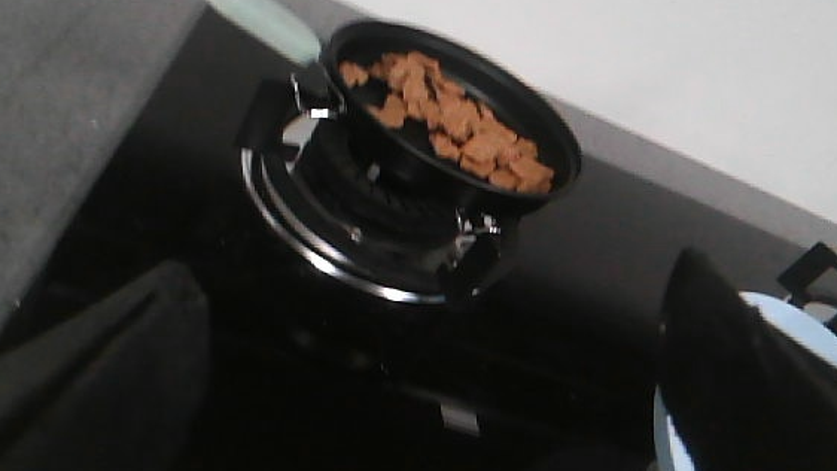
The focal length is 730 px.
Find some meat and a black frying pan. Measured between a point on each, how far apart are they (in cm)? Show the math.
Meat: at (471, 137), depth ≈ 41.9 cm
Black frying pan: at (404, 155), depth ≈ 35.2 cm
Offset across the image ≈ 3.6 cm
Depth offset = 41.9 - 35.2 = 6.7 cm
Straight-line distance = sqrt(offset across the image^2 + depth offset^2) = sqrt(3.6^2 + 6.7^2) = 7.6 cm
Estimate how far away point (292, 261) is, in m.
0.38
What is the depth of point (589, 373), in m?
0.43
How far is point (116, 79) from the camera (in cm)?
42.9
